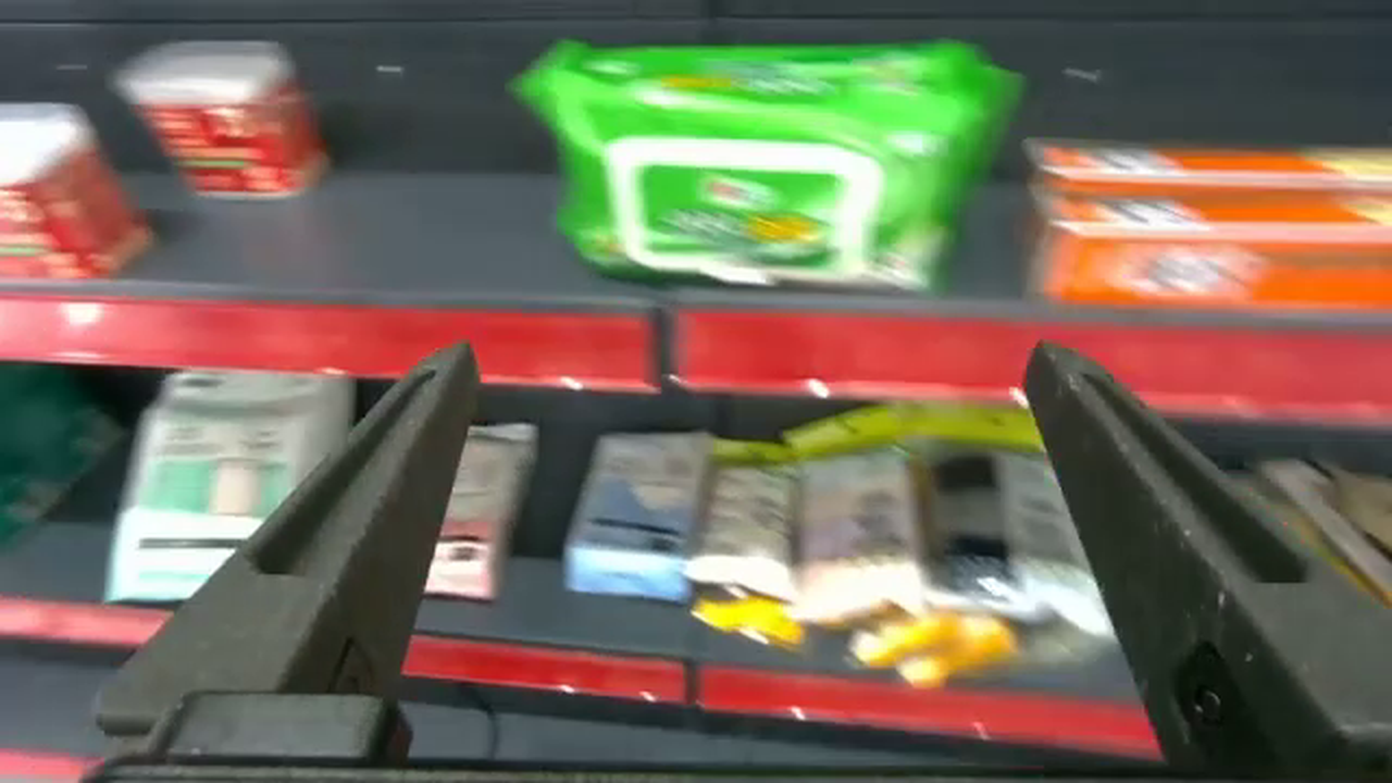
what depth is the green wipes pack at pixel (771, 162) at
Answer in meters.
0.313 meters.
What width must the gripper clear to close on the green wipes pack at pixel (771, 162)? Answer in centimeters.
11.2 centimeters.
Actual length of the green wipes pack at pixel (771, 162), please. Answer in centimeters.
18.8 centimeters.
